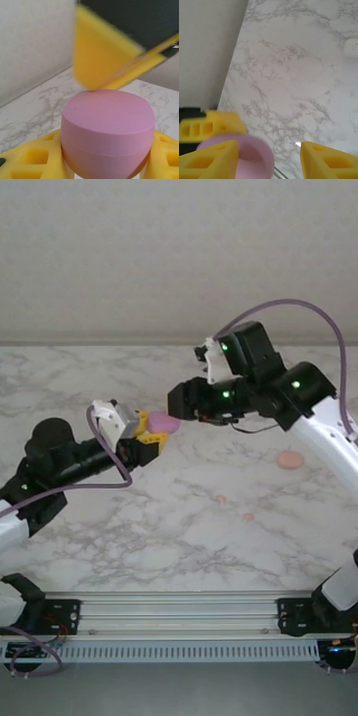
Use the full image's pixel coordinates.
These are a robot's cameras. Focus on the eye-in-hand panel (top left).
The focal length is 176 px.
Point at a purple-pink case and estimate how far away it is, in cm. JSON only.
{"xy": [107, 123], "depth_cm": 6.1}
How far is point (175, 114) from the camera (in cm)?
57.0
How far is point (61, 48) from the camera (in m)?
0.793
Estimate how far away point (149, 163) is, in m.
0.065
